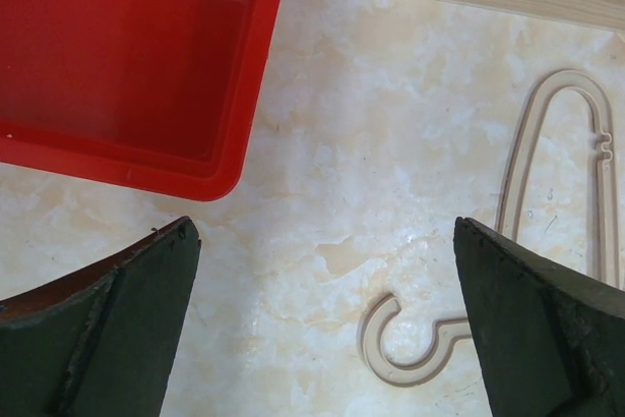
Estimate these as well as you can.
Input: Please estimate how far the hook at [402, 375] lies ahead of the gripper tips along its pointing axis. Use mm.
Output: 21 mm
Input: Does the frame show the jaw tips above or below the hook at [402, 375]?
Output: above
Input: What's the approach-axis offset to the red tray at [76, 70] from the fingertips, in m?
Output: 0.166 m
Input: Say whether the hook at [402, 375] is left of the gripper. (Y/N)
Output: N
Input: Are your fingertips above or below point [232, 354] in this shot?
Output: above
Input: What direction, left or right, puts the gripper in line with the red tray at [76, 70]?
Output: left
